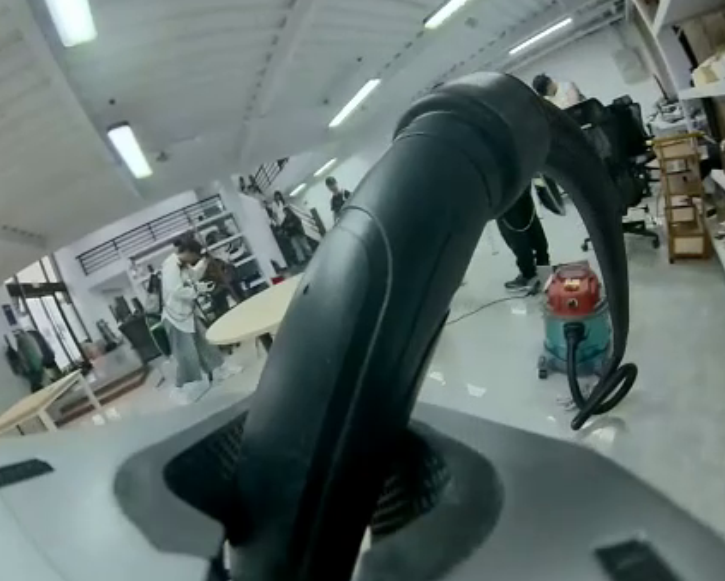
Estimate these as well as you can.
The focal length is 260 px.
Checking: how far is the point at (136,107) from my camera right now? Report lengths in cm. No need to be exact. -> I'd estimate 151 cm.
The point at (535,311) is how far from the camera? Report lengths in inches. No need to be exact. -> The depth is 64 in.
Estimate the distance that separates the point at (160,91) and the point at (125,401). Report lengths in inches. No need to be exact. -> It's about 146 in.
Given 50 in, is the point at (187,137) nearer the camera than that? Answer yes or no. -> No.
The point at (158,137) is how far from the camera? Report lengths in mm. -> 2161 mm or so.
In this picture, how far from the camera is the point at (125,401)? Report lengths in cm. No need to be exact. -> About 242 cm.
